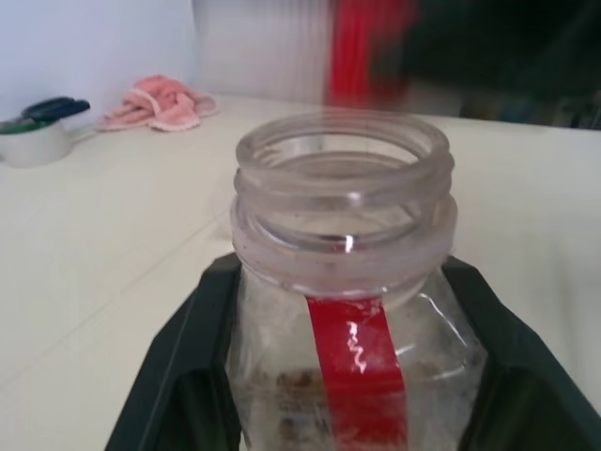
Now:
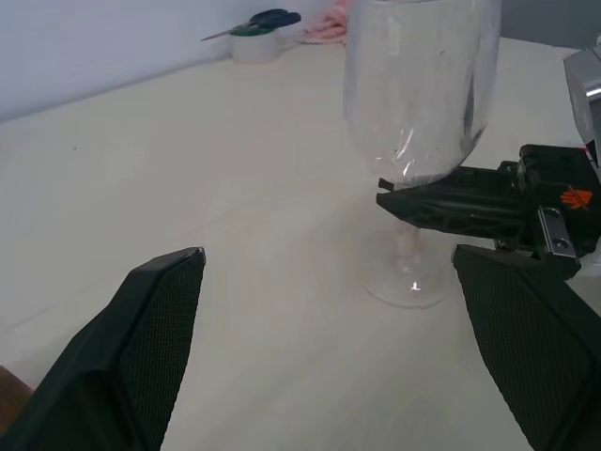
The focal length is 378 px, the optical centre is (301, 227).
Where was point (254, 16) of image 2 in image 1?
[27, 109]
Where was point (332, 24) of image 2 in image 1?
[133, 108]
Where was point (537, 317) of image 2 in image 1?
on the gripper
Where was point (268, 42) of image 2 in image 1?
[51, 137]
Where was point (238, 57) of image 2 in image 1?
[15, 158]
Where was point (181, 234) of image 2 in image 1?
out of view
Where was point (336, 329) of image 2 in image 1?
out of view
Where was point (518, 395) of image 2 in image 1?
on the gripper
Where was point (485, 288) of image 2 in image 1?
on the gripper
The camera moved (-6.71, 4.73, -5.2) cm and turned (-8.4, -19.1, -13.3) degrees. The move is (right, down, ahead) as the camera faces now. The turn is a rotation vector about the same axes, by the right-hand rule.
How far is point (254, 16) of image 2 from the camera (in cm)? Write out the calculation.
In image 1: (27, 109)
Lens distortion: small
Corrected for the turn = (27, 109) rotated by (8.4, 19.1, 13.3) degrees = (211, 26)
Parallax in x = 211 - 254 = -43 px
Pixels from centre = 211 - 301 = -90 px
Depth = (focal length * move right - pixels from centre * move ahead) / parallax = (378 * (-6.71) - (-90) * (-5.2)) / (-43) = (-2536.38 - 468) / (-43) = -3004.38 / (-43) = 69.9 cm
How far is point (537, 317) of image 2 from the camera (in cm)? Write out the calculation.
In image 1: it moves with the camera, so can't triangulate
Estimated depth: about 6.8 cm
